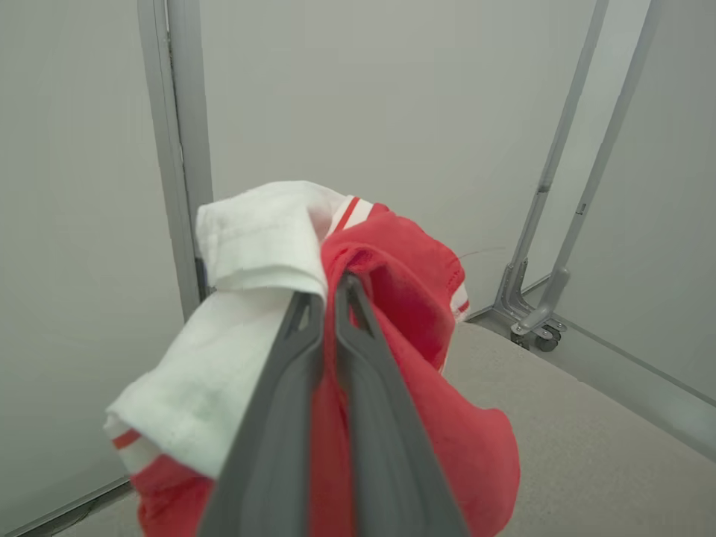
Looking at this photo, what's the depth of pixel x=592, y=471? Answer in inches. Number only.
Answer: 17.6
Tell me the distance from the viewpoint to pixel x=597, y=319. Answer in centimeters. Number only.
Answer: 102.3
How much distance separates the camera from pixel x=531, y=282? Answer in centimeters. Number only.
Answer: 114.5
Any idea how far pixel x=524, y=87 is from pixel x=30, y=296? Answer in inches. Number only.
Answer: 37.3
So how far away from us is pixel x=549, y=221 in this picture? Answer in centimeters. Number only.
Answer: 104.8
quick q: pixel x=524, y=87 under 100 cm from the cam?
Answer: yep
